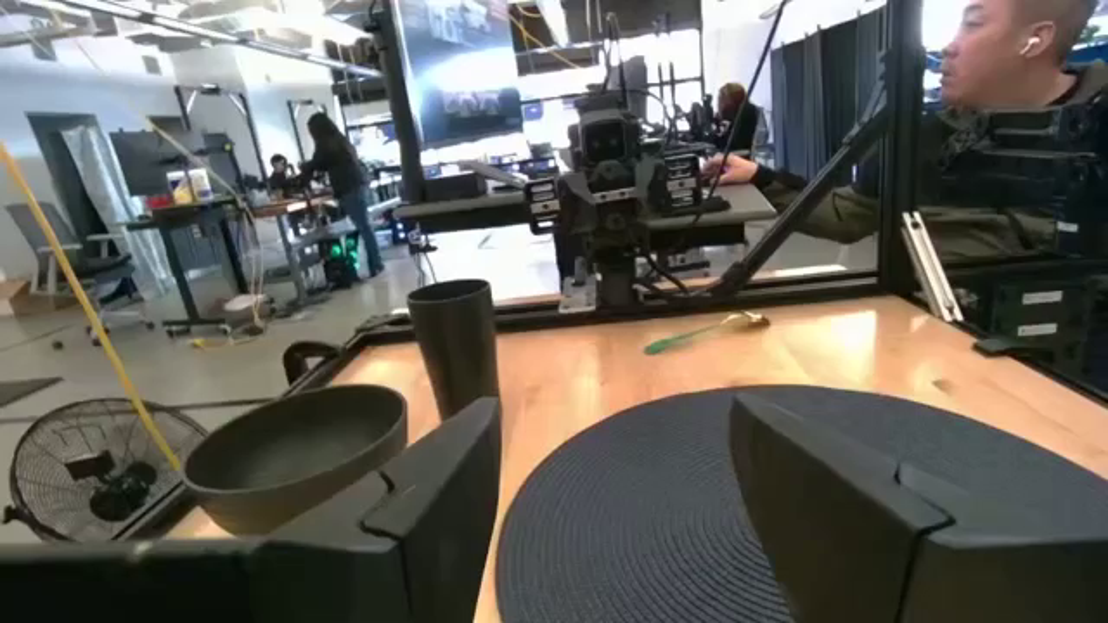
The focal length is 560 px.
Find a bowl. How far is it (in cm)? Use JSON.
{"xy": [317, 438], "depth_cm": 45.7}
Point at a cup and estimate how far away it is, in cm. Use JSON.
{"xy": [452, 303], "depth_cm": 47.8}
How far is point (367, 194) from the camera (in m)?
5.142
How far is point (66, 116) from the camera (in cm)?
471.0
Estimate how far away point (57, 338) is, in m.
4.628
